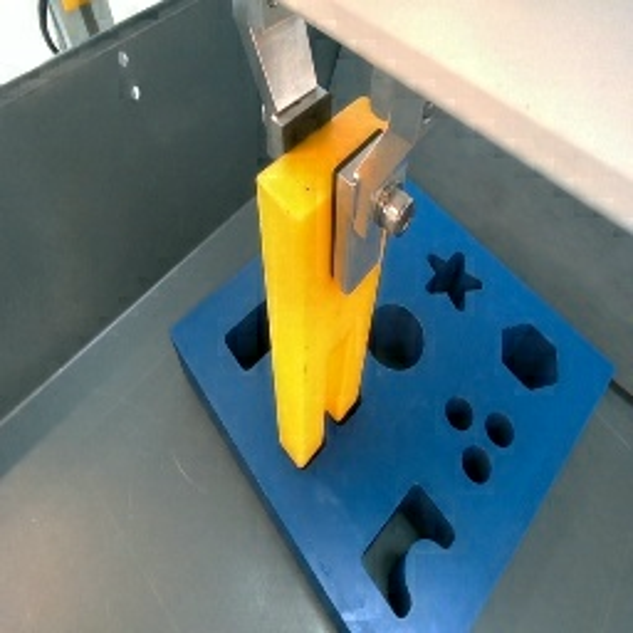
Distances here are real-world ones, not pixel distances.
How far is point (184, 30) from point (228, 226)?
5.29 inches

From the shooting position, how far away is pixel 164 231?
1.142 ft

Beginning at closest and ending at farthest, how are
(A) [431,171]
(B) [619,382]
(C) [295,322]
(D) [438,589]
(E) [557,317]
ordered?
(C) [295,322] → (D) [438,589] → (E) [557,317] → (B) [619,382] → (A) [431,171]

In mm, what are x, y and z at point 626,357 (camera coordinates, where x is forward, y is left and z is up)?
(311, -258, -25)

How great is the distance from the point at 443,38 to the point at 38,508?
12.80 inches

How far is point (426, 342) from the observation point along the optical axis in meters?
0.278

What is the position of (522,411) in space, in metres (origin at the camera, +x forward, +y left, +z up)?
(0.257, -0.143, -0.048)

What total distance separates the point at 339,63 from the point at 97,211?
0.907 ft

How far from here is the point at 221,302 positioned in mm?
288

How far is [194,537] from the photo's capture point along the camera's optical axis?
0.868 feet

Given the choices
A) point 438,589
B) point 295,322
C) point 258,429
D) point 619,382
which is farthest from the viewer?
point 619,382

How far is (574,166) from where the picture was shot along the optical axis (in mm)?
62

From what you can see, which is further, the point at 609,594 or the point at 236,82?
the point at 236,82

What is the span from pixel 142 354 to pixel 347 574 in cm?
21.4

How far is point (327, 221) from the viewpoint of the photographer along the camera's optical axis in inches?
5.04

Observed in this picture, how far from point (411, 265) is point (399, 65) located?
240mm

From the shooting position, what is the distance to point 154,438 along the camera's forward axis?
0.962 feet

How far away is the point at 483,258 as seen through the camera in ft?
1.027

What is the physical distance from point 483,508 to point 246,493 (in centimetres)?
15.8

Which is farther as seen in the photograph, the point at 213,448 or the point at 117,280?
the point at 117,280

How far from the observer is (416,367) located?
26.9cm

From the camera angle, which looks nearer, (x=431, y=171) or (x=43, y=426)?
(x=43, y=426)

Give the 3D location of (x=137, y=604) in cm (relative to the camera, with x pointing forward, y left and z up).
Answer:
(24.7, 11.1, -14.0)
